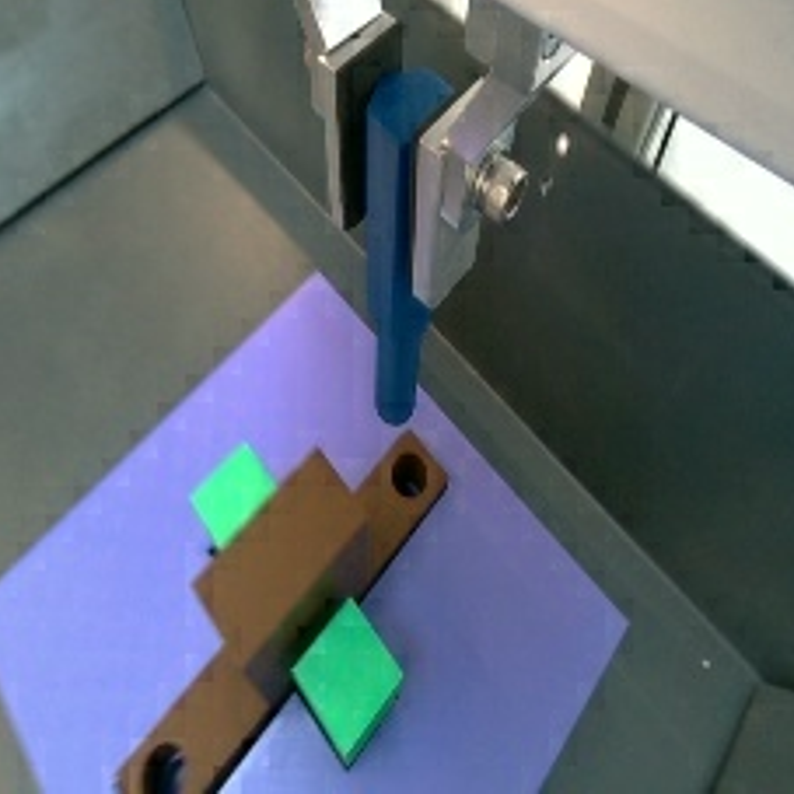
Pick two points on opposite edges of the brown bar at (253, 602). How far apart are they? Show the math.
Physical size: about 4.8 cm
Edge pixels: (209, 569), (306, 643)
Size in the image = sqrt((306 - 209)^2 + (643 - 569)^2) = 122 px
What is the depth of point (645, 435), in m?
0.311
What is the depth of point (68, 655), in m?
0.255
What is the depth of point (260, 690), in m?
0.210
